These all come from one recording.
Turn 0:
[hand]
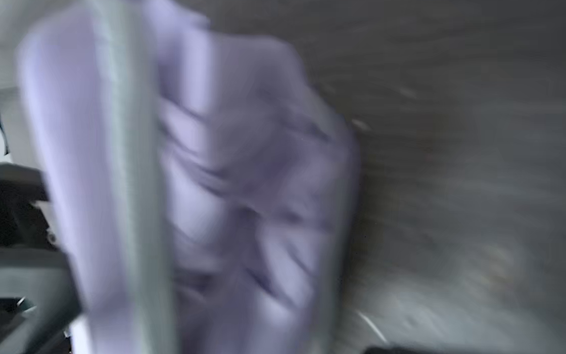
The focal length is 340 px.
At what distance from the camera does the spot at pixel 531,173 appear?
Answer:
66 millimeters
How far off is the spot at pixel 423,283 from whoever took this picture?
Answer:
83 millimeters
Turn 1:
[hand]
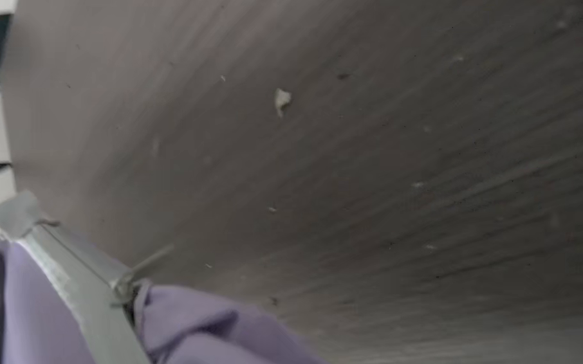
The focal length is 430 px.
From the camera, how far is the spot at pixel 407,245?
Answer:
161 millimeters
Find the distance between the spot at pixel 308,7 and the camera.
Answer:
182 millimeters
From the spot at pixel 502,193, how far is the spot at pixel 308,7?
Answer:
94 millimeters
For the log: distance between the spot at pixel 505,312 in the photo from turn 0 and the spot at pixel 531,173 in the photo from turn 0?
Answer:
25 millimeters
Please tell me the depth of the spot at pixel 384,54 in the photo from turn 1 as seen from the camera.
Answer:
162 millimeters
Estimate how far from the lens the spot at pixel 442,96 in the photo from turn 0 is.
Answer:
71 millimeters
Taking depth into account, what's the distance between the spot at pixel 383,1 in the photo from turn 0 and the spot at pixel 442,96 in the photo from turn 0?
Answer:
20 millimeters
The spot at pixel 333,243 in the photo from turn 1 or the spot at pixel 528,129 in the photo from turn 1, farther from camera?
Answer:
the spot at pixel 333,243 in the photo from turn 1
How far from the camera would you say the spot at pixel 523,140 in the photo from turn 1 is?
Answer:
137 millimeters
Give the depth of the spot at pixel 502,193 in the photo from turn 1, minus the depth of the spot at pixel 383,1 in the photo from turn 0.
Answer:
69 millimeters
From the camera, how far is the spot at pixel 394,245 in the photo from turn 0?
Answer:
85 millimeters
